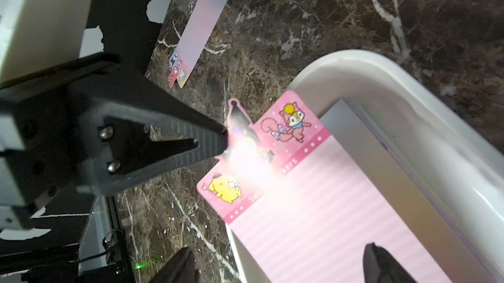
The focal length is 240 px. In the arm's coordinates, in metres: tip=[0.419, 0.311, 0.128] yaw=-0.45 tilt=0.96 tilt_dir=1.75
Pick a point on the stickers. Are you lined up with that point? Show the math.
Stickers: at (328, 233)
Where the gripper would land if lowered straight down: (348, 234)
Gap right in the picture ~ -0.011 m
Gap up in the picture ~ -0.001 m
Picture right, in the arm's axes = (cos(yaw), sin(yaw)) = (cos(-0.45), sin(-0.45)) = (0.900, -0.435)
Picture up, in the arm's axes = (-sin(yaw), cos(yaw)) = (0.435, 0.900)
Move = gap right * picture right + gap up * picture up = -0.011 * (0.900, -0.435) + (-0.001) * (0.435, 0.900) = (-0.010, 0.004) m
New position = tip + move = (0.419, 0.311) + (-0.010, 0.004) = (0.409, 0.315) m
Length of the move = sqrt((-0.010)**2 + 0.004**2) = 0.011 m
Lined up (within 0.02 m)? 0.011 < 0.02, so yes
